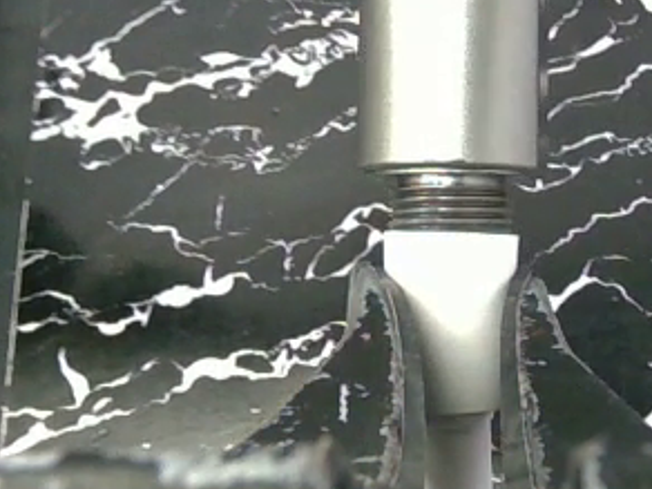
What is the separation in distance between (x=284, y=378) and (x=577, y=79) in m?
0.172

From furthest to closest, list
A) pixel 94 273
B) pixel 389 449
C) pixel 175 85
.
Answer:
1. pixel 175 85
2. pixel 94 273
3. pixel 389 449

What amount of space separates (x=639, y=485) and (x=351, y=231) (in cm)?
31.7

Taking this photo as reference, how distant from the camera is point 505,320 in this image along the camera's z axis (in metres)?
0.117

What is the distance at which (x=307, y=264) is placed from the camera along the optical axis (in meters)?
0.346

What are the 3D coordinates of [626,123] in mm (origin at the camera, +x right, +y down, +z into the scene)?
(123, -49, 345)

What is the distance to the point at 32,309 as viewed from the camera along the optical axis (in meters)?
0.362

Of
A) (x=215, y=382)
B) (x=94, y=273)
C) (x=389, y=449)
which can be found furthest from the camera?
(x=94, y=273)

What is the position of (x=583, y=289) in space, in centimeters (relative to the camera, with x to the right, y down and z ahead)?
(9.5, 1.7, 31.6)

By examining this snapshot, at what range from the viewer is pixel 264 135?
0.379m

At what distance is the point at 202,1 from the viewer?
424 millimetres

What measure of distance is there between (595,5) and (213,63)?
0.573ft

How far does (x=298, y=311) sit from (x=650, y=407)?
0.436ft

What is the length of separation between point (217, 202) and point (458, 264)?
24.4cm

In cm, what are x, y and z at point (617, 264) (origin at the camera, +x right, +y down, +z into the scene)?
(10.9, 0.8, 31.7)

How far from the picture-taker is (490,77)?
0.435 feet

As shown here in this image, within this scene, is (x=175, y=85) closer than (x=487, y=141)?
No

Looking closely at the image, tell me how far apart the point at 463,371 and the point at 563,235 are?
0.208 m

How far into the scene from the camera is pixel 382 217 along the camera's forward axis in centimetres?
34.8

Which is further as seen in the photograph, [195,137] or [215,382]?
[195,137]

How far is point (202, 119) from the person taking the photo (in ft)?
1.278

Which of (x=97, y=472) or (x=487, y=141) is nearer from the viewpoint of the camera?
(x=97, y=472)

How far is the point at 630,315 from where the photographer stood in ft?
1.007
